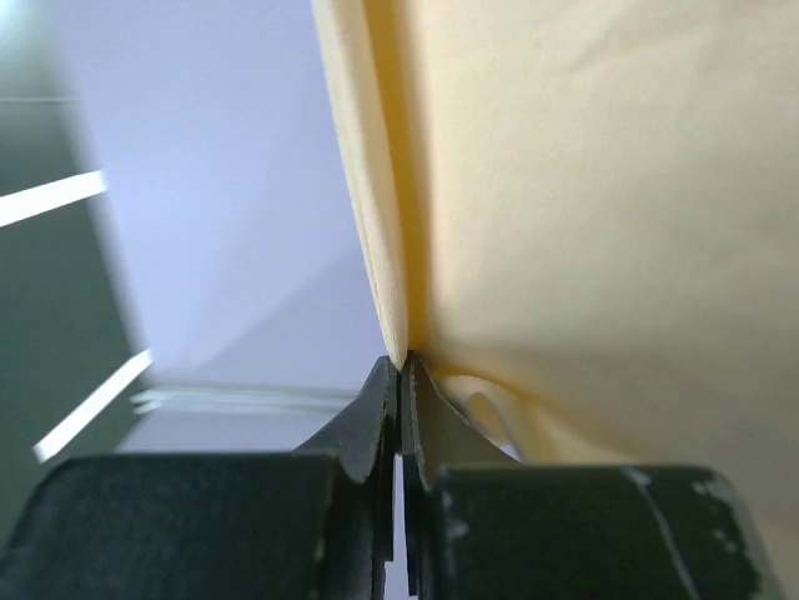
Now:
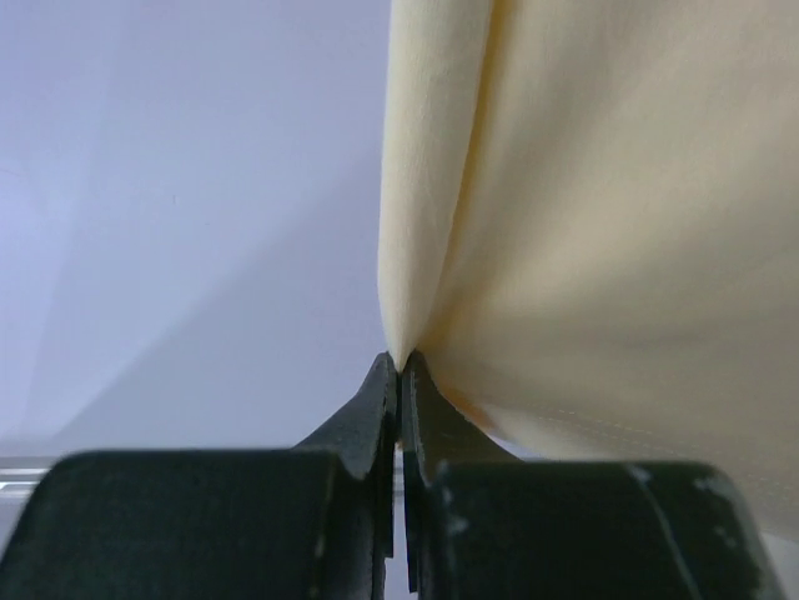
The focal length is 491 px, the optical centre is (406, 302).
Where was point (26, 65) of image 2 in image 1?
[265, 127]
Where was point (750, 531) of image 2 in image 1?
on the gripper
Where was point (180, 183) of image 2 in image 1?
[340, 197]
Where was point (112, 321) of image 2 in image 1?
[278, 283]
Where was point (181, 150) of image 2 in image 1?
[344, 178]
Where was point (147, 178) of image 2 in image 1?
[321, 193]
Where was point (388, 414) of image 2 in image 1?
on the gripper
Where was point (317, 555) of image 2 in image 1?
on the gripper
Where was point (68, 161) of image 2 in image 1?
[274, 181]
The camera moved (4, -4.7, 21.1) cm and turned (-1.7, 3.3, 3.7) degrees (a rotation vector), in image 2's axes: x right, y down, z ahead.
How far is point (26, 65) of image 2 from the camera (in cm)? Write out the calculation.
Same point in image 1: (265, 127)
Lens distortion: small
With the camera's turn undone = (265, 127) rotated by (1.7, -3.3, -3.7) degrees = (220, 118)
Shift in x = 220 - 26 = 194 px
Pixels from centre = 220 - 406 = -186 px
Depth = (focal length * move right - pixels from centre * move ahead) / shift = (491 * 4 - (-186) * 21.1) / 194 = (1964 - (-3924.6)) / 194 = 5888.6 / 194 = 30.4 cm
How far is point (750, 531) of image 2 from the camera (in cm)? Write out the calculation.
Same point in image 1: it moves with the camera, so can't triangulate
Depth by eye: about 3.1 cm
